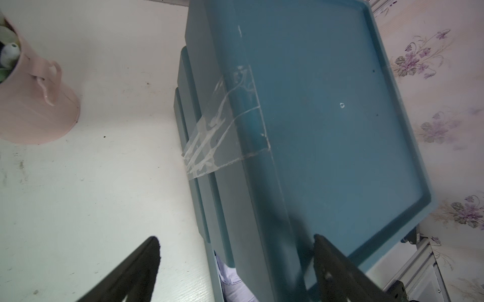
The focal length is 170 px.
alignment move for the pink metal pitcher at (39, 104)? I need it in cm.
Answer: Left: 20.6 centimeters / up: 4.8 centimeters
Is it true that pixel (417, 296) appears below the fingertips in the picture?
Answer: Yes
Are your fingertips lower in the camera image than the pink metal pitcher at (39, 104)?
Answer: Yes
